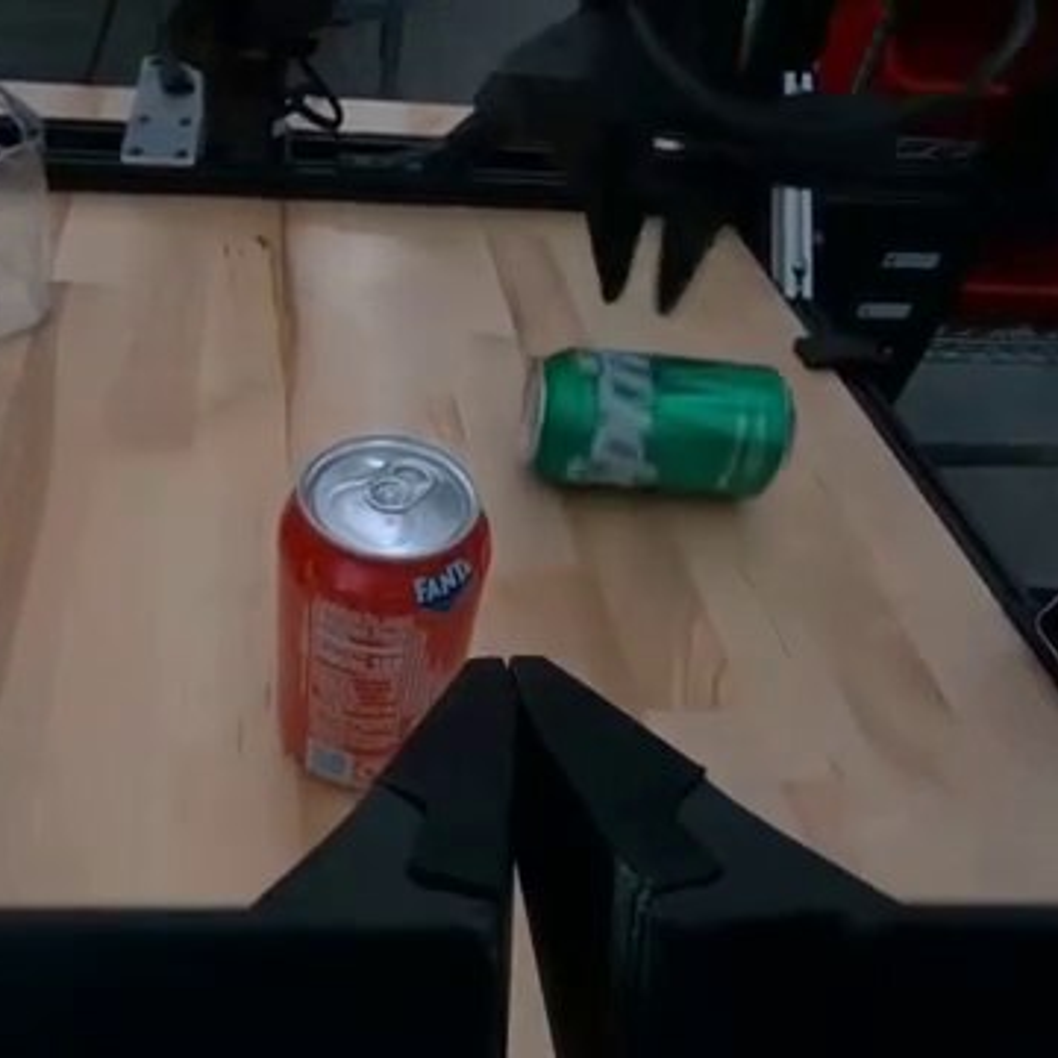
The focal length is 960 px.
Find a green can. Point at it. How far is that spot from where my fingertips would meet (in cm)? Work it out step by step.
Where the fingertips would meet: at (497, 704), depth ≈ 11.0 cm
Green can: at (668, 424), depth ≈ 44.3 cm
Ahead = object depth - fingertip depth = 44.3 - 11.0 = 33.3 cm
Right of the fingertips ≈ 11.1 cm
Down from the fingertips ≈ -7.2 cm
Straight-line distance = √(ahead² + right² + down²) = √(33.3² + 11.1² + (-7.2)²) = 35.8 cm
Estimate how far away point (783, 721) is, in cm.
39.3
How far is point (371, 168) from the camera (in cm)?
66.8
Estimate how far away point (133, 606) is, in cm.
40.1
